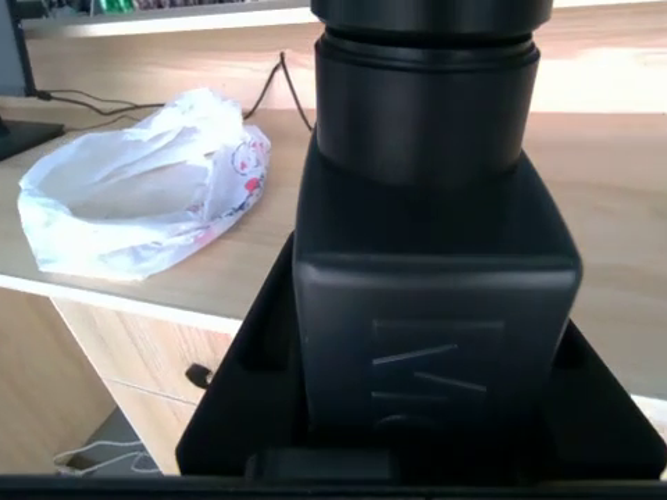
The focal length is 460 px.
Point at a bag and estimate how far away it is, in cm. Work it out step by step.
Position in the image: (136, 193)
Endpoints: (29, 242), (269, 141)
Size in pixels = √((269 - 29)² + (242 - 141)²) = 260 px
Physical size ≈ 30.1 cm
Depth = focal length × physical size / size in pixels = 460 × 30.1 / 260 = 53.3 cm
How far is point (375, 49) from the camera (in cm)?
6.0
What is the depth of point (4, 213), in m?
0.601
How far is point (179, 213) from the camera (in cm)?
45.0
